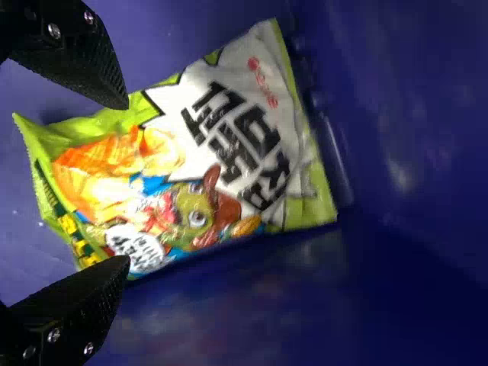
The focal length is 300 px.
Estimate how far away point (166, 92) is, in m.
0.228
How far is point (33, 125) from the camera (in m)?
0.236
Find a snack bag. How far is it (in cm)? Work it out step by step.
Pixel: (222, 152)
Edges: (38, 207), (307, 118)
Apparent size = sqrt((307 - 38)^2 + (207 - 118)^2) = 283 px
Actual size: about 22.6 cm
Depth = focal length * actual size / apparent size = 300 * 22.6 / 283 = 24.0 cm
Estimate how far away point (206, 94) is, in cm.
22.1
